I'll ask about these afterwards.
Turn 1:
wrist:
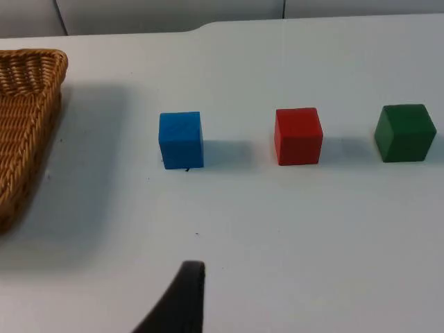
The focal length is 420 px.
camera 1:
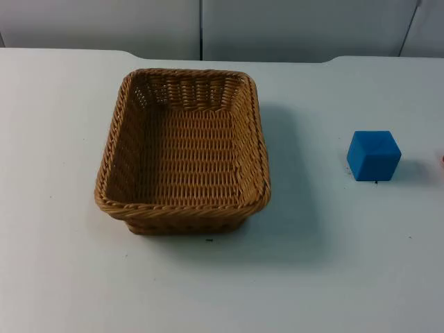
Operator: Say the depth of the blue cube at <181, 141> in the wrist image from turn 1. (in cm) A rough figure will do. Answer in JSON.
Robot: {"answer_cm": 47}
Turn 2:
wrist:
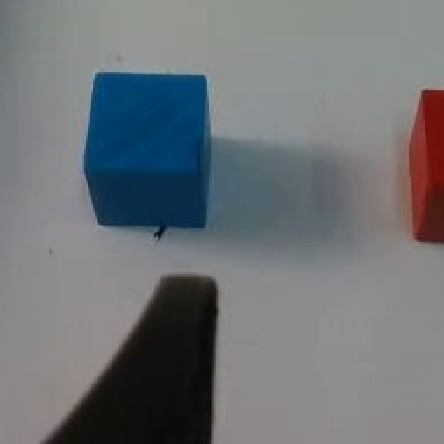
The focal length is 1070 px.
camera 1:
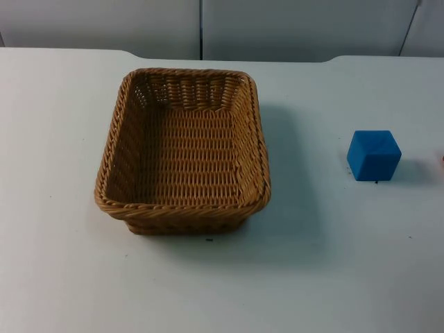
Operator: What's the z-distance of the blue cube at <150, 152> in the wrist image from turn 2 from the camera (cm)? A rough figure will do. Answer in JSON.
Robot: {"answer_cm": 42}
